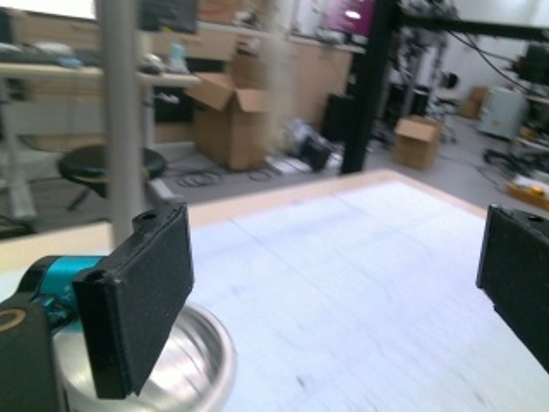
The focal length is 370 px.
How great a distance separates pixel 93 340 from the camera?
6.7 centimetres

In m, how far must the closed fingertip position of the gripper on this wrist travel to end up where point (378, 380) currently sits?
0.236

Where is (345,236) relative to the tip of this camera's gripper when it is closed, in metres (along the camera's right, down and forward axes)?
(0.081, 0.034, 0.393)

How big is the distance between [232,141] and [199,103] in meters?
0.429

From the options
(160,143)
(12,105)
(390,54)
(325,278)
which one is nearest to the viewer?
(325,278)

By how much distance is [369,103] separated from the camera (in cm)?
146.0

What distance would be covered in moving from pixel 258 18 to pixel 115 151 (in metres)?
3.071

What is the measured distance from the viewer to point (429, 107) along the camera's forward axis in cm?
404.0

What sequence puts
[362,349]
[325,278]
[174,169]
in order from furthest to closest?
[174,169] → [325,278] → [362,349]

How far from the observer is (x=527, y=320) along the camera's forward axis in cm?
7.9

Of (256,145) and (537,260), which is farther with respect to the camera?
(256,145)

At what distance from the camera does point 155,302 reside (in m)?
0.080

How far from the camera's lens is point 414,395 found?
28.6 cm

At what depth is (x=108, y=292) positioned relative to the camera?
64mm

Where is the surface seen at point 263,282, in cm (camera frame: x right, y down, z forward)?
(-1.1, 8.1, 39.5)

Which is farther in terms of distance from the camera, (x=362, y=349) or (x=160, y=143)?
(x=160, y=143)

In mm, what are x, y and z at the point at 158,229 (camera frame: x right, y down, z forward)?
(-26, 5, 85)

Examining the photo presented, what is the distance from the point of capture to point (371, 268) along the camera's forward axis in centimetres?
44.1

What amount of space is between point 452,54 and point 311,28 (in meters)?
1.792

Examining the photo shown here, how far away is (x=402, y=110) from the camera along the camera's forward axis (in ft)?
12.066

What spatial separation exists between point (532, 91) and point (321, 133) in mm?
1988

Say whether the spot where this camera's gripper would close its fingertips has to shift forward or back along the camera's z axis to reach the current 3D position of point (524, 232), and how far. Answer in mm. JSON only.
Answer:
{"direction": "back", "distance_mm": 32}

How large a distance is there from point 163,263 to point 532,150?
4375 millimetres

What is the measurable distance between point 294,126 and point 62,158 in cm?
178.2

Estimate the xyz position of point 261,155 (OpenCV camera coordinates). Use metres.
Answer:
(-0.082, -0.339, 2.510)

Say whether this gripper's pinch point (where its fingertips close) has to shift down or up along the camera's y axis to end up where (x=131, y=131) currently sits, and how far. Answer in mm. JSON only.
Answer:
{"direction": "up", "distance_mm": 48}

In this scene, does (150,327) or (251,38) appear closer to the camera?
(150,327)
